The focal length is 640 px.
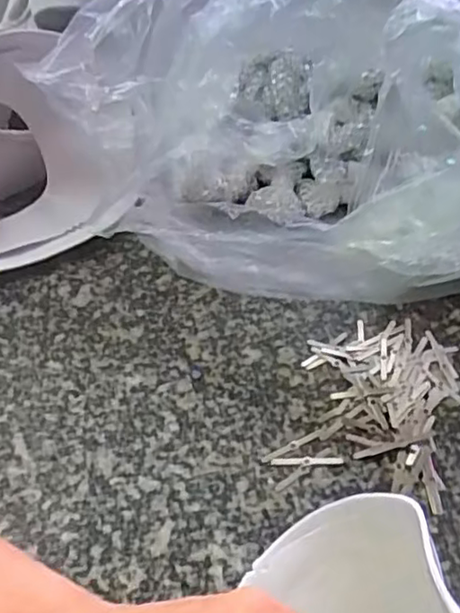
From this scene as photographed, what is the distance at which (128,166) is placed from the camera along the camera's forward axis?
0.353 m

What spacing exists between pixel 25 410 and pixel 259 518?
11.8 centimetres

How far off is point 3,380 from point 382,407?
17.6 centimetres

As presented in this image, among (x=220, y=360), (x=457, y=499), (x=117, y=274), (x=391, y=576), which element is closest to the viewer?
(x=391, y=576)

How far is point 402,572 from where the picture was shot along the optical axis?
7.45 inches

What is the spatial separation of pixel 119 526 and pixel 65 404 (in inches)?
2.66

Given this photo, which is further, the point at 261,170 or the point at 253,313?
the point at 261,170

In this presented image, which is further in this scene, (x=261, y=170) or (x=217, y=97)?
(x=261, y=170)

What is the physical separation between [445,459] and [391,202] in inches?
4.44

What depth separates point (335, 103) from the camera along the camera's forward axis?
0.361 metres

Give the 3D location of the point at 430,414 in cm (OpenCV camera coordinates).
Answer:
(8.8, 4.7, 27.3)

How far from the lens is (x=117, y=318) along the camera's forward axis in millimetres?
329

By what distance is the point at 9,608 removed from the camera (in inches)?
7.31

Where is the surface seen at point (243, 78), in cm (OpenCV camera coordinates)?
(0.9, -13.9, 39.3)

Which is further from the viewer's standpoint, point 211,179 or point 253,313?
point 211,179

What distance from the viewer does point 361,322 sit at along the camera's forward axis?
314 millimetres

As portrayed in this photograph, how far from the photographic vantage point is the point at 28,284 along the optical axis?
34.9 cm

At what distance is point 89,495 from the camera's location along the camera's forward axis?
0.259 metres

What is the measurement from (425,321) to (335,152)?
120 millimetres

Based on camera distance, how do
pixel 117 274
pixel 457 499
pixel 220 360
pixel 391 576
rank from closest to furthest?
pixel 391 576, pixel 457 499, pixel 220 360, pixel 117 274

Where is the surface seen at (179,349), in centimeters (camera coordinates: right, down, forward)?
(-2.4, 2.1, 31.1)

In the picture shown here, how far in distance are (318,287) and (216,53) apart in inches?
5.06

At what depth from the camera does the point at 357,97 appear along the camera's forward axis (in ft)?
1.215
